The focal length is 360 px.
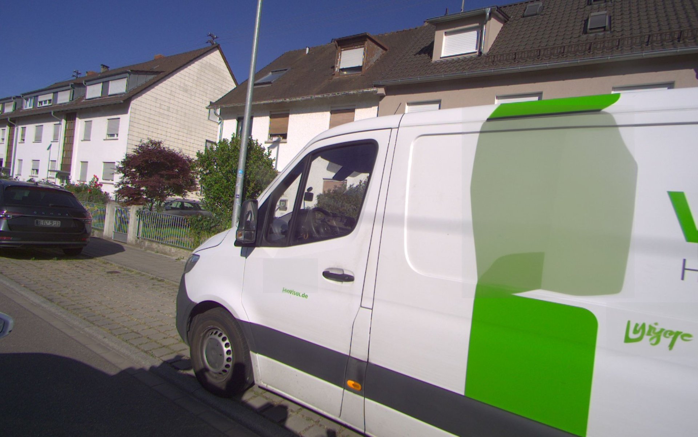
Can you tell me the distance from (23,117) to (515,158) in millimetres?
40528

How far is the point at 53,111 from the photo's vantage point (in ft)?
86.5

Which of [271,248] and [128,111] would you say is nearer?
[271,248]

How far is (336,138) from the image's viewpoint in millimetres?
2458

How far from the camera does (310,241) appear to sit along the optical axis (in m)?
2.55

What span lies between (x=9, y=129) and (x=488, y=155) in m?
46.0

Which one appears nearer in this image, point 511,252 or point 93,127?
point 511,252

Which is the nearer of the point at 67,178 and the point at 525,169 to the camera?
the point at 525,169

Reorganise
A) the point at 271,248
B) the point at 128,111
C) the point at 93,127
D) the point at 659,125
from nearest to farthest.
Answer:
the point at 659,125
the point at 271,248
the point at 128,111
the point at 93,127

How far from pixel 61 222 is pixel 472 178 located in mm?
8189

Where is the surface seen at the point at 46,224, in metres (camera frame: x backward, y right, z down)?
(-6.90, -5.85, -0.07)

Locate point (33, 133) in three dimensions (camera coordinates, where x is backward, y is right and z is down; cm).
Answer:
(-3014, -2663, -762)

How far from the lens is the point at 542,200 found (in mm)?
1751

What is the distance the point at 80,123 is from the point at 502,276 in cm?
3208

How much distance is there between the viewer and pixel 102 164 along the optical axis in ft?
77.8

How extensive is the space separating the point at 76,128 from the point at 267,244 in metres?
30.6

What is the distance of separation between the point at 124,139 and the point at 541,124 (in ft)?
84.8

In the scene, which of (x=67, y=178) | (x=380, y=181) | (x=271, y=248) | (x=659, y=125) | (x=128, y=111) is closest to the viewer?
(x=659, y=125)

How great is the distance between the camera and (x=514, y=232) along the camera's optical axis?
182 cm

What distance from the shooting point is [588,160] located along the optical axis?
168 cm

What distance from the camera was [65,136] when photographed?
2663cm

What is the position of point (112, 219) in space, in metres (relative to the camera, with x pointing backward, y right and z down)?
(-11.07, -7.34, -0.28)

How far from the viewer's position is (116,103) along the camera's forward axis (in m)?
21.7
